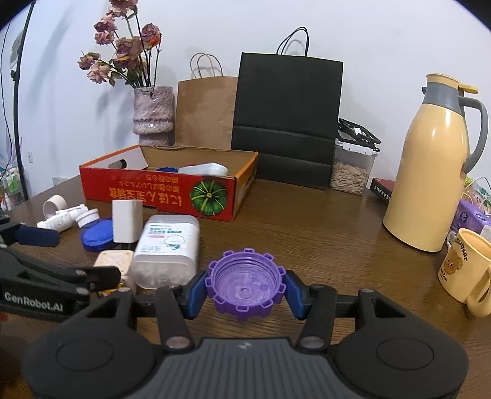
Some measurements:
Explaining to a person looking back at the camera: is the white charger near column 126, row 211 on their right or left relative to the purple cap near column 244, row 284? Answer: Right.
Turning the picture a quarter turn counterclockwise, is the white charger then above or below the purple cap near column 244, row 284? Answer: Below.
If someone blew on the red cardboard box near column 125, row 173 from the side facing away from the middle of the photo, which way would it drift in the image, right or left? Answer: Right.
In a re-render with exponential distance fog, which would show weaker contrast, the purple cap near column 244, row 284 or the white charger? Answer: The white charger.
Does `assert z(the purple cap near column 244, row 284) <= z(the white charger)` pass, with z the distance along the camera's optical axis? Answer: Yes.
